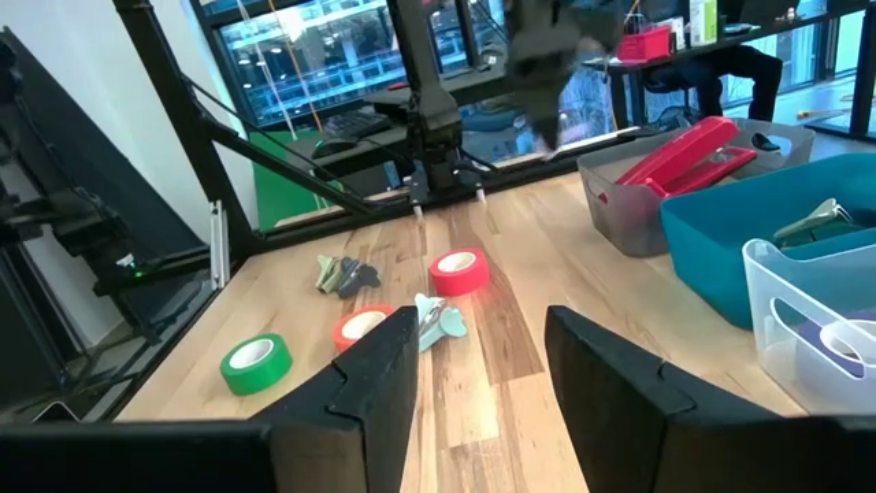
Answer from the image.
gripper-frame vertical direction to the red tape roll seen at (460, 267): down
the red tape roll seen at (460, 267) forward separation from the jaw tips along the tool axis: 35.5 centimeters
